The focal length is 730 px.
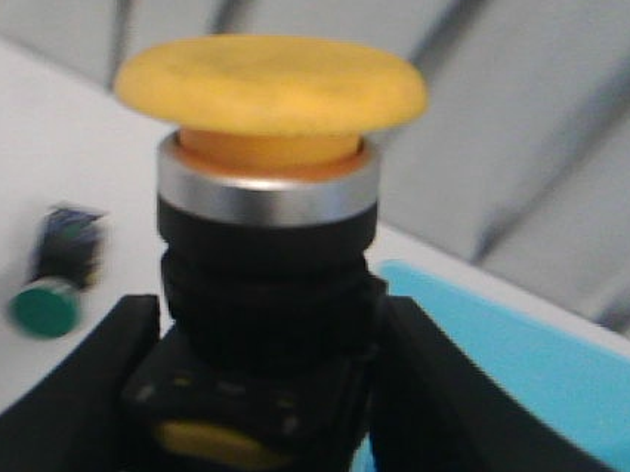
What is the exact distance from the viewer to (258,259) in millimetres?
90

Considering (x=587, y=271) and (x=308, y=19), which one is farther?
(x=587, y=271)

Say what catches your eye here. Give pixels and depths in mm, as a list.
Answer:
- held yellow button (271, 86): 84 mm

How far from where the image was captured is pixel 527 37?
17.00 inches

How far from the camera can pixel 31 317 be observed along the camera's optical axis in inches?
16.30

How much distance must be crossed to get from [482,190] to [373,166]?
1.498ft

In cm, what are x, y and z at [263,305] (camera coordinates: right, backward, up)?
(-0.6, -9.1, -0.9)

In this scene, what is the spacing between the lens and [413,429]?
0.307 feet

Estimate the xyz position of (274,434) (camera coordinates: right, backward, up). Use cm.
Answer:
(-0.5, -8.6, -2.3)

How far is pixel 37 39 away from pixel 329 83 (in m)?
0.540

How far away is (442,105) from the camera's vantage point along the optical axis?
0.488 m

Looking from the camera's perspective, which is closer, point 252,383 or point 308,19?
point 252,383

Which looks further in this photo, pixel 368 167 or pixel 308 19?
pixel 308 19

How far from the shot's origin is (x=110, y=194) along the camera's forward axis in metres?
0.507

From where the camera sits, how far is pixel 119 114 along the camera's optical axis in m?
0.560

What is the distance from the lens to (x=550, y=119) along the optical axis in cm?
49.1

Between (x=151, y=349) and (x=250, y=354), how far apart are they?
16mm

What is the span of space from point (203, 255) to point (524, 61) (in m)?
0.395
